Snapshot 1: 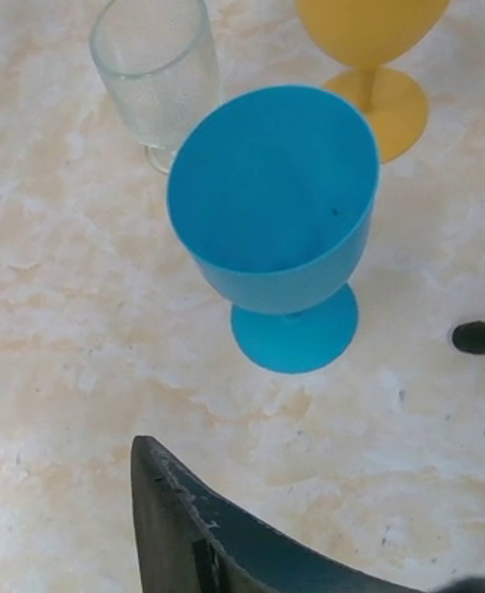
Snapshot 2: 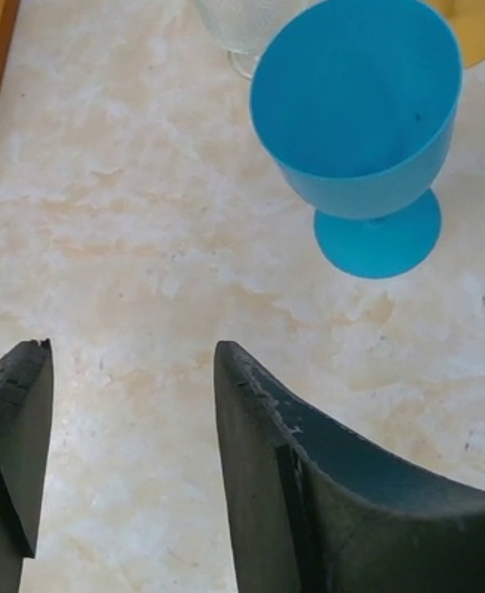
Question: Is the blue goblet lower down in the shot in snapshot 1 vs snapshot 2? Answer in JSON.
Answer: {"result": "yes"}

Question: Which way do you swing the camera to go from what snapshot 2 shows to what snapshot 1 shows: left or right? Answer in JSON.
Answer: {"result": "right"}

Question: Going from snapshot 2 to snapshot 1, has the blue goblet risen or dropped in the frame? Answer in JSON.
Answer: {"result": "dropped"}

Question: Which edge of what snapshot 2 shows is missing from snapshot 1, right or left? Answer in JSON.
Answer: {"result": "left"}

